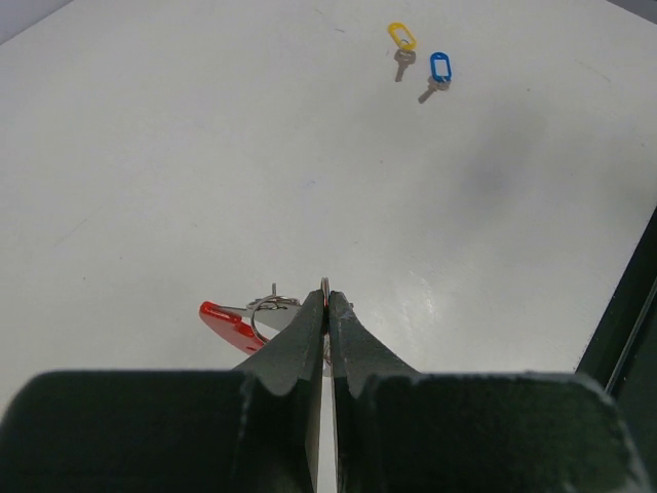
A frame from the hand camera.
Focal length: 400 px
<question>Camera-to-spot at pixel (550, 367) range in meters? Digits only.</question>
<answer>0.352</answer>
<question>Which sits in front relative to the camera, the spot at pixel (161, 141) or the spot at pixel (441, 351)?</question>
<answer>spot at pixel (441, 351)</answer>
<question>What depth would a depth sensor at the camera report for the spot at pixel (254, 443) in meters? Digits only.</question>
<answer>0.035</answer>
